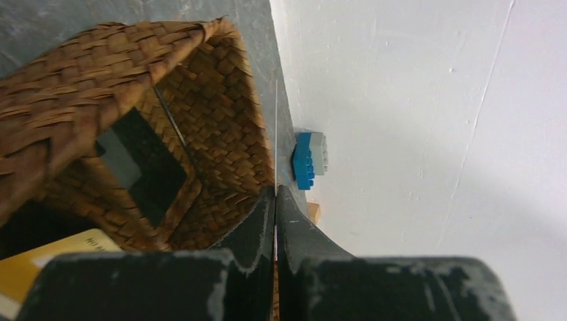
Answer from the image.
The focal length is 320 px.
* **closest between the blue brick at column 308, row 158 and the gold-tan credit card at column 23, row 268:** the gold-tan credit card
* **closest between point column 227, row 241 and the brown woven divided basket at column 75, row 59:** point column 227, row 241
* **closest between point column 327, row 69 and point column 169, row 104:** point column 169, row 104
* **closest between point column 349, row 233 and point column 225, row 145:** point column 225, row 145
